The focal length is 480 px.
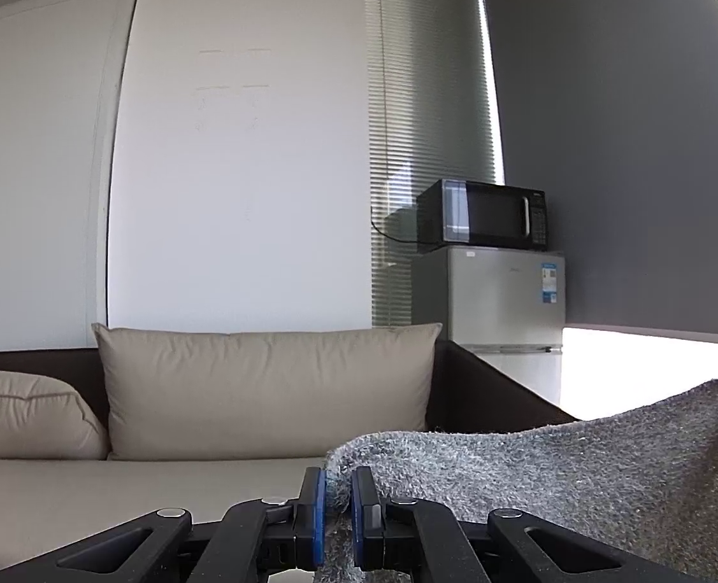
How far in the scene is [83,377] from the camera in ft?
4.05

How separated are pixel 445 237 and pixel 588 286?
1.790ft

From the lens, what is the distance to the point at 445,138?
2.25 metres

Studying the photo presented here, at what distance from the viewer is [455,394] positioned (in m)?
1.39

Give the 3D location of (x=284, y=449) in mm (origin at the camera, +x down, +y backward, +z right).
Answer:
(414, -1211, -198)

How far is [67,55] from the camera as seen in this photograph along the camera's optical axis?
1.45 metres

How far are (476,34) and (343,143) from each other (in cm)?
134.0

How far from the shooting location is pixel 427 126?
2.23 meters

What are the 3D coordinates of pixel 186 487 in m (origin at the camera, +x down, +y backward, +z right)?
(0.423, -0.946, -0.383)

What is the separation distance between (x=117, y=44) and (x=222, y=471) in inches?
62.24

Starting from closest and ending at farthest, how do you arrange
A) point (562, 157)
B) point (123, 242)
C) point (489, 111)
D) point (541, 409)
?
1. point (541, 409)
2. point (123, 242)
3. point (562, 157)
4. point (489, 111)

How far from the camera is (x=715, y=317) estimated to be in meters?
1.02

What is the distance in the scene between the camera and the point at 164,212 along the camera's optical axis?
1.52 m

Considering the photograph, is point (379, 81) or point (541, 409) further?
point (379, 81)

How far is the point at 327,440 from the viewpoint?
4.073 feet

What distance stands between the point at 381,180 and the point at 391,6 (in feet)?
3.36

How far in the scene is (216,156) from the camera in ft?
5.14

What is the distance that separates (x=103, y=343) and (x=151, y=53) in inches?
43.78

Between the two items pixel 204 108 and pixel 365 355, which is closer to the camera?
pixel 365 355

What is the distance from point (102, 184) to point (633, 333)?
181.2cm

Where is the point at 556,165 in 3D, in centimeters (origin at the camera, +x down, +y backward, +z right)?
(-52.0, -175.2, 77.6)

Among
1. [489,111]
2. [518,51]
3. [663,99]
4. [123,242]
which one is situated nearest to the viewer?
[663,99]
